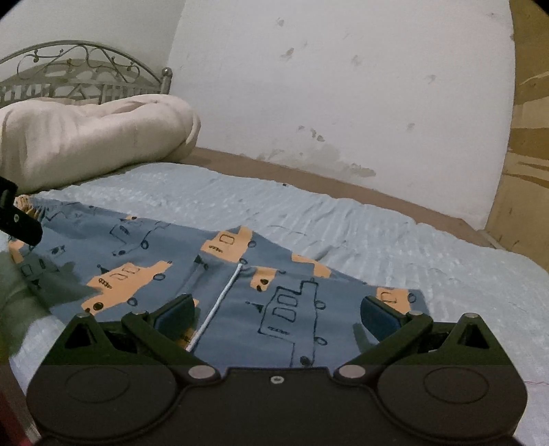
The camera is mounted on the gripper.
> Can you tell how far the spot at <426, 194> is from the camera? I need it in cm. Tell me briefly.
The spot at <426, 194> appears at a camera distance of 123.8 cm.
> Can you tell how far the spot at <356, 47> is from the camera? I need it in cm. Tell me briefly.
The spot at <356, 47> appears at a camera distance of 111.0 cm.
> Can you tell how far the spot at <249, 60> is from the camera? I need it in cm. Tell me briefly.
The spot at <249, 60> appears at a camera distance of 134.6 cm.
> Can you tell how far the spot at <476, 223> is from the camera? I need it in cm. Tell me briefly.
The spot at <476, 223> appears at a camera distance of 115.7 cm.
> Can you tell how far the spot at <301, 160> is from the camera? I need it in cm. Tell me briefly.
The spot at <301, 160> appears at a camera distance of 144.9 cm.
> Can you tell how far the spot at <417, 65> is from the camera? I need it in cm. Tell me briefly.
The spot at <417, 65> appears at a camera distance of 102.3 cm.
